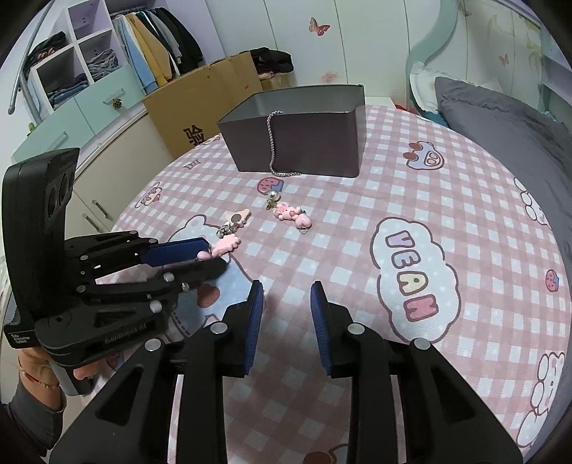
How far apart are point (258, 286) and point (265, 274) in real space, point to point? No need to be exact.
5 cm

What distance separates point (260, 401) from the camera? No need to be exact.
10 cm

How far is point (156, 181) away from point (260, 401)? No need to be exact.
33 cm

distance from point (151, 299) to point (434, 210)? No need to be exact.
21 cm

